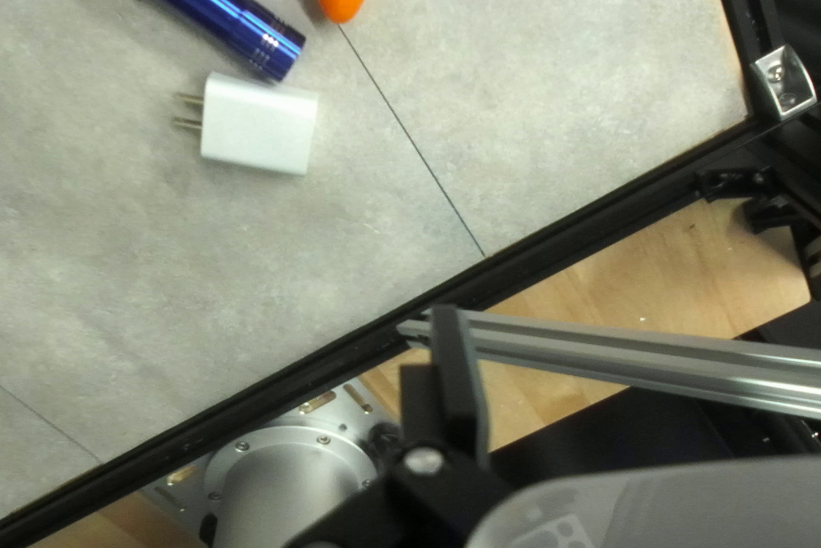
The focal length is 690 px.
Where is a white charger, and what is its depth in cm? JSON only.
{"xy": [254, 125], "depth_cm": 32.5}
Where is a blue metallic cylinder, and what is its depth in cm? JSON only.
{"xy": [271, 54], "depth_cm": 31.1}
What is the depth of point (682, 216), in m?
0.40
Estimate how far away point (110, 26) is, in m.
0.32
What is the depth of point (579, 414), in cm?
56.5
